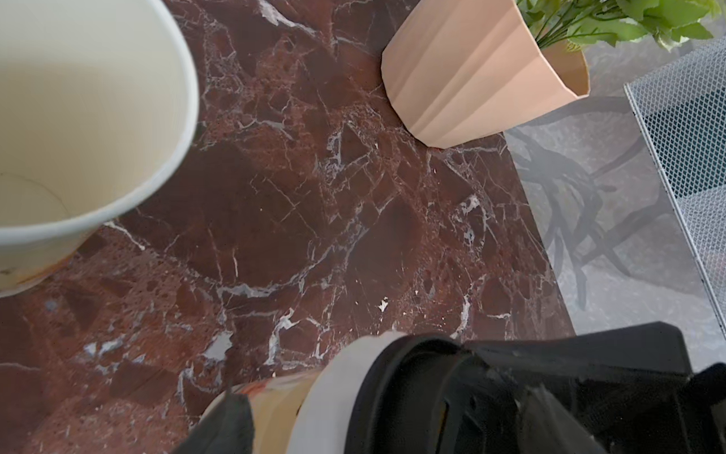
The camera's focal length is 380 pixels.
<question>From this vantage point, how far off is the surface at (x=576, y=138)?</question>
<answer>Around 26 inches.</answer>
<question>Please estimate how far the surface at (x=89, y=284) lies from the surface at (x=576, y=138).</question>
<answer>About 28 inches.</answer>
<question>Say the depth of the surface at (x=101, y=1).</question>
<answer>The depth is 5 inches.</answer>
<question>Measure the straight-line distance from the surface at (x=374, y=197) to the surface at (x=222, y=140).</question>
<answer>About 6 inches, straight-line.</answer>
